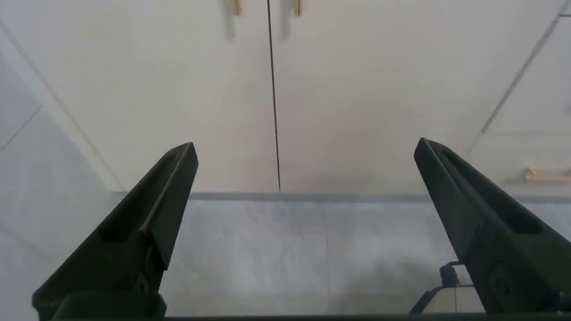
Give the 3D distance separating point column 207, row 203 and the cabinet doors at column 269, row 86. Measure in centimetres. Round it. 49 cm
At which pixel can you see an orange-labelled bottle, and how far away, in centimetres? This image doesn't seem to have an orange-labelled bottle in it.
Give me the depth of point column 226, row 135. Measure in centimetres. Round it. 59 cm
